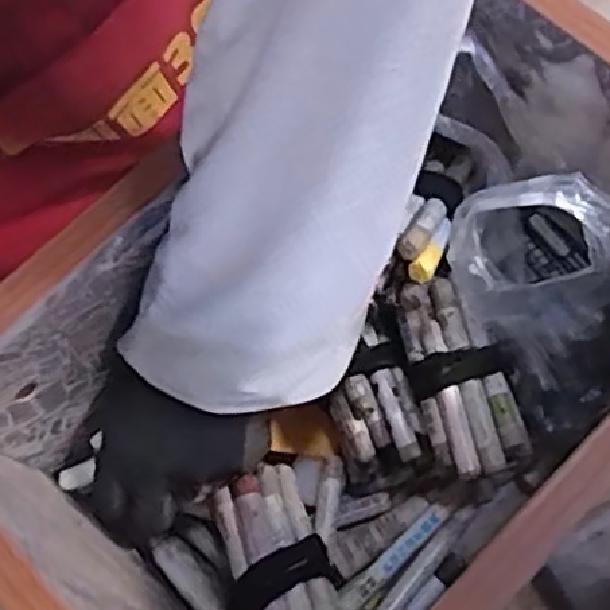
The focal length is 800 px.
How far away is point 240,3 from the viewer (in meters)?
0.261

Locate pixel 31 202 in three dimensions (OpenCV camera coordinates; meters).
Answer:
(-0.168, -0.062, 0.521)

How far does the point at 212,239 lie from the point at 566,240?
8.85 inches

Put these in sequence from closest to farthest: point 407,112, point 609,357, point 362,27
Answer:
1. point 362,27
2. point 407,112
3. point 609,357

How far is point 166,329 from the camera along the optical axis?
14.23 inches

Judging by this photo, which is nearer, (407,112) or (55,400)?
(407,112)

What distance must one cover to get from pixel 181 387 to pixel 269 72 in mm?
169

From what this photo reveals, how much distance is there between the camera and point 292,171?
0.282m

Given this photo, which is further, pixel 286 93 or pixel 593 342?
pixel 593 342

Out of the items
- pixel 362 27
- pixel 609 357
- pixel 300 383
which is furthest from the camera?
pixel 609 357

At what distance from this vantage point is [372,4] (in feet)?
0.781

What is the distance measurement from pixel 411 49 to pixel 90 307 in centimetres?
19.4

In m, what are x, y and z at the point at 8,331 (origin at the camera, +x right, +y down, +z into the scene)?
(-0.122, 0.012, 0.344)

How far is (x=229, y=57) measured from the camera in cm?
27.6

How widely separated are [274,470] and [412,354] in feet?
0.327

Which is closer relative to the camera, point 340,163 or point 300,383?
point 340,163

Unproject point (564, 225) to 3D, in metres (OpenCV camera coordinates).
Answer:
(0.148, -0.045, 0.447)

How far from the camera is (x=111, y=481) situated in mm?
416

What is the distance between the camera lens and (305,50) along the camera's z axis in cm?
25.3

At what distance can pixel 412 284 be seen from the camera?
429 millimetres

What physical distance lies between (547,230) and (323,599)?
0.238m

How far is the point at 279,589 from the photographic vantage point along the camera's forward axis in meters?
0.393

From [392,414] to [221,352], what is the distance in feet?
0.398
